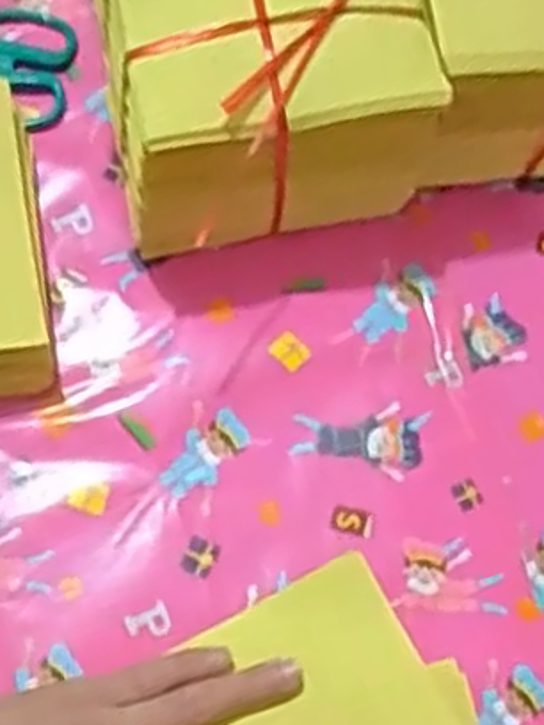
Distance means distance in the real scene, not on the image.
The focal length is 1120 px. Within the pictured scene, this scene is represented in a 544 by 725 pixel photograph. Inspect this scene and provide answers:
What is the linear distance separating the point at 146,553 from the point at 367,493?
13.1 cm

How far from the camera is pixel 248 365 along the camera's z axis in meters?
0.665

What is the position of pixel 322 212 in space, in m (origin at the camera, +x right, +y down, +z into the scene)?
(0.029, -0.087, 0.677)

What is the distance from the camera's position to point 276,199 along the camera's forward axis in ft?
2.112

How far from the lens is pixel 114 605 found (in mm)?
613

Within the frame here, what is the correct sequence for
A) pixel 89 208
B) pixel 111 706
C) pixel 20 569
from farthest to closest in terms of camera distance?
pixel 89 208, pixel 20 569, pixel 111 706

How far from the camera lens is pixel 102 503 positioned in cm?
63.4

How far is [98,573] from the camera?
0.620 metres

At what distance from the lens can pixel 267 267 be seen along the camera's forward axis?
68.5 cm

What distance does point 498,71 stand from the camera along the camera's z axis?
601 millimetres

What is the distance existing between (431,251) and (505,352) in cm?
7.6

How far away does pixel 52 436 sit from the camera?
0.645m

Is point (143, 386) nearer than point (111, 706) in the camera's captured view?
No

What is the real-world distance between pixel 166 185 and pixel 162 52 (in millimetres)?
69

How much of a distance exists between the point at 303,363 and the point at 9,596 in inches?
8.56

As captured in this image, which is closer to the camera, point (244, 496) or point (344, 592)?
point (344, 592)

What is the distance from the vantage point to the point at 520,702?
61.8cm

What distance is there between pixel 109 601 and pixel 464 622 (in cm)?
20.0

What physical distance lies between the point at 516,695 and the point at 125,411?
272mm

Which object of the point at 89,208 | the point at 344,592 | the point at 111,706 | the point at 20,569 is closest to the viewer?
the point at 111,706

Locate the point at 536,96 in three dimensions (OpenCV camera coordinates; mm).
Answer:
(138, -139, 621)

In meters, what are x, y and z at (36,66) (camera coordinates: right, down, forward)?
(-0.148, -0.183, 0.709)
